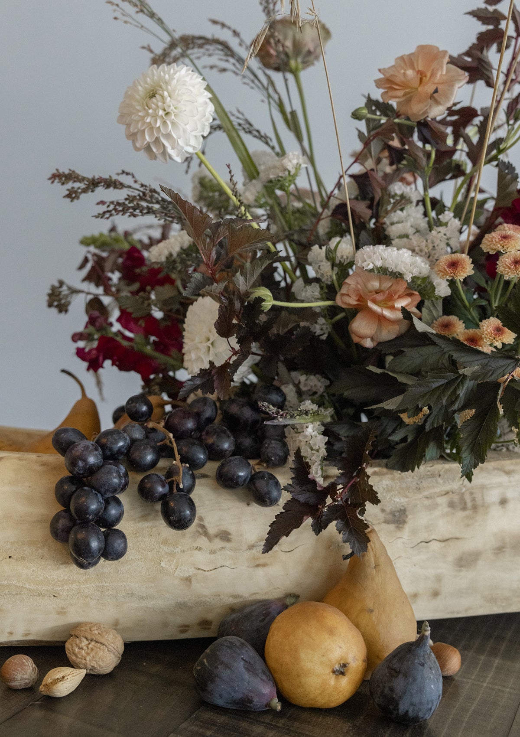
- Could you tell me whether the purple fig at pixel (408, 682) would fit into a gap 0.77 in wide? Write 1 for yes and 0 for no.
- 0
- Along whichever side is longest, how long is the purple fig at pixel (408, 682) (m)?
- Approximately 0.06 m.
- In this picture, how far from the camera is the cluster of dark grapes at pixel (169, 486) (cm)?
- Close to 66 cm.
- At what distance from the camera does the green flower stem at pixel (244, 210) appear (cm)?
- Maybe 71 cm.
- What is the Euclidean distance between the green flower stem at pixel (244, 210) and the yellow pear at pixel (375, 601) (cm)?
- ~30 cm
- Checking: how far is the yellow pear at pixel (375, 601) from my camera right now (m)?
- Its depth is about 0.64 m.
